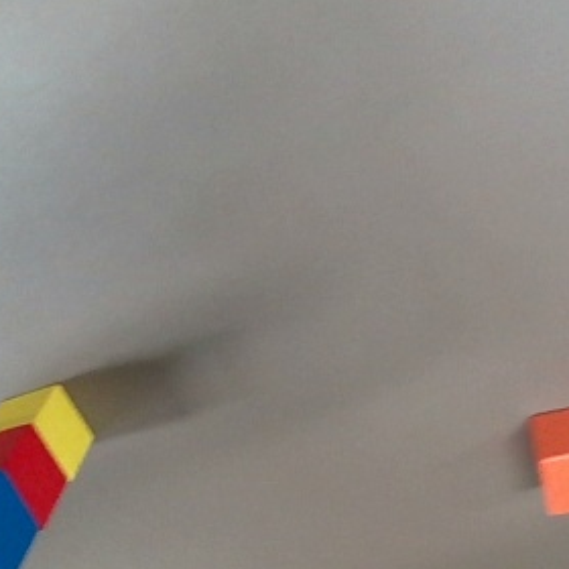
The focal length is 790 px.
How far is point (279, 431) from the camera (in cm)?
55.4
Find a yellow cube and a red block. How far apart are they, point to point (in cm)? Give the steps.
Yellow cube: pixel (45, 409), depth: about 51.3 cm
Red block: pixel (19, 454), depth: about 47.2 cm
Offset in the image plane: about 2.4 cm
Depth offset = 51.3 - 47.2 = 4.1 cm
Total distance = sqrt(offset in the image plane^2 + depth offset^2) = sqrt(2.4^2 + 4.1^2) = 4.8 cm
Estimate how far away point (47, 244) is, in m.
0.484
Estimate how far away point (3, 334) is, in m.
0.517
